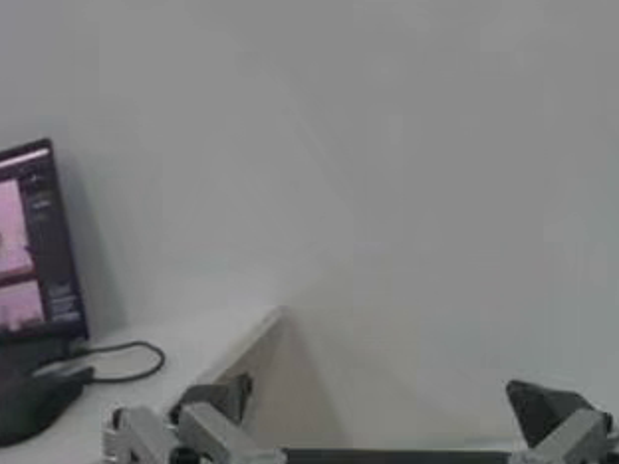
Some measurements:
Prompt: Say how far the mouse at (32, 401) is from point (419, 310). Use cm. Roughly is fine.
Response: 40

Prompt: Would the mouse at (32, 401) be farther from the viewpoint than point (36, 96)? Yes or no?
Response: no

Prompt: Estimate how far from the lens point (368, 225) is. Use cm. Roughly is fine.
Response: 74

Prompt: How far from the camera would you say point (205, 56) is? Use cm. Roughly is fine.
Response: 77

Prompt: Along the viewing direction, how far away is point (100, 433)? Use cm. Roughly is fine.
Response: 52

